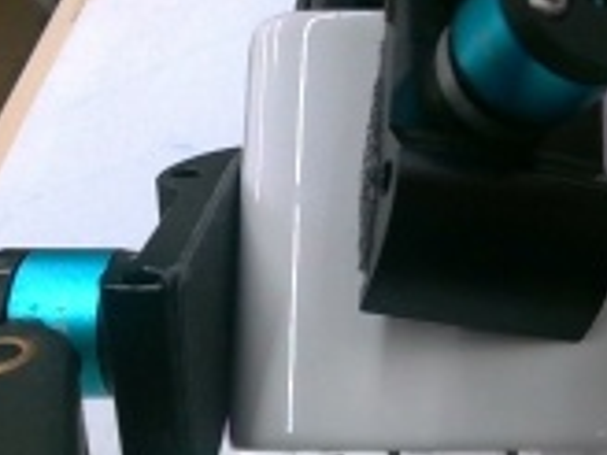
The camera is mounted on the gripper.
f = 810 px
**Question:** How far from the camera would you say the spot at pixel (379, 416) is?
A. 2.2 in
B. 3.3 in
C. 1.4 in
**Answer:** B. 3.3 in

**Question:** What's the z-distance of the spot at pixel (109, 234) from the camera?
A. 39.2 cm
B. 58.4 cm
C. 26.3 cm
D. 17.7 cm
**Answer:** A. 39.2 cm

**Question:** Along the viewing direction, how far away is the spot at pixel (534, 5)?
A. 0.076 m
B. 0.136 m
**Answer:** A. 0.076 m

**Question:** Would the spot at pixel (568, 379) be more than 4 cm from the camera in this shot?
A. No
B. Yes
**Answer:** B. Yes

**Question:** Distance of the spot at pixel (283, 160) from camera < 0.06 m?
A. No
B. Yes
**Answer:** A. No

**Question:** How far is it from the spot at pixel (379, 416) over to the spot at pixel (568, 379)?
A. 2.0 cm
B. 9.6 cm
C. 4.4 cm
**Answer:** A. 2.0 cm

